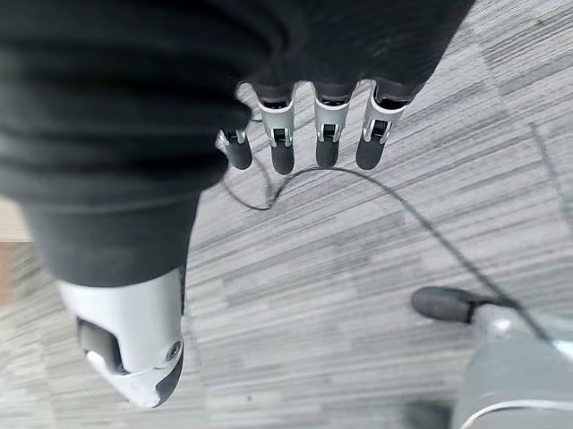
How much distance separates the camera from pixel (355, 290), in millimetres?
Around 624 mm.
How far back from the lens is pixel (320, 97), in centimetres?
12.9 cm from the camera.
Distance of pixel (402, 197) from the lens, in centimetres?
Somewhere near 57.3 cm.
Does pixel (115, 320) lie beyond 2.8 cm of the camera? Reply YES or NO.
YES
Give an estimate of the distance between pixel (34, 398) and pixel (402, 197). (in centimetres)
Approximately 191.9 cm.
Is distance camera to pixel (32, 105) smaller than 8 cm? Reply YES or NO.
YES
